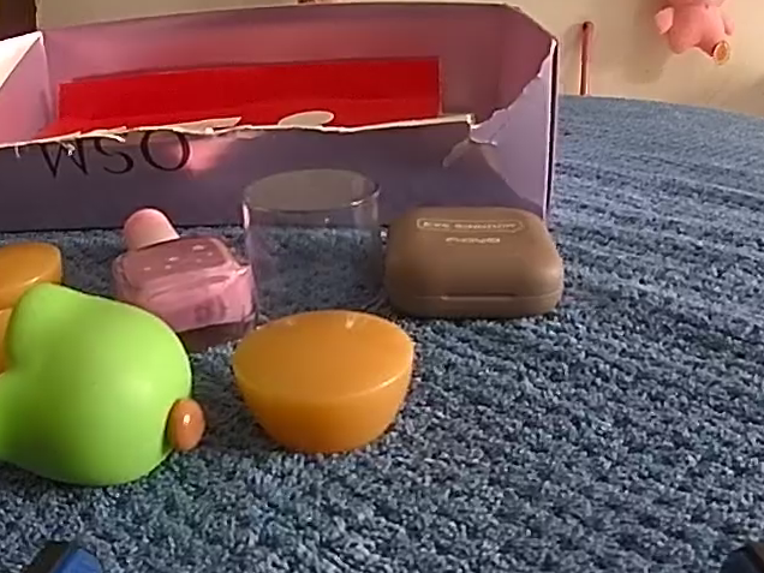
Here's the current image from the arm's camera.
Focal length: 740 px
Would the pink bottle seen at (178, 280) lead if the pink bottle seen at (178, 280) and the green-yellow toy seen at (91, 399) got reeled in toward the camera together?
No.
Which side edge of the frame is the green-yellow toy farthest from: left or right?
Right.
A scanner reads this picture one horizontal line at a time, beginning with the bottom line. Which of the pink bottle seen at (178, 280) or the green-yellow toy does it reach first?
The green-yellow toy.
Which border of the image, left or right, is farther from the pink bottle seen at (178, 280)?
Right.
If the two objects were actually the same size, which would look bigger in the image, the pink bottle seen at (178, 280) or the green-yellow toy?
The green-yellow toy.
Viewed upside down, would the pink bottle seen at (178, 280) look higher in the photo than the green-yellow toy?
No.
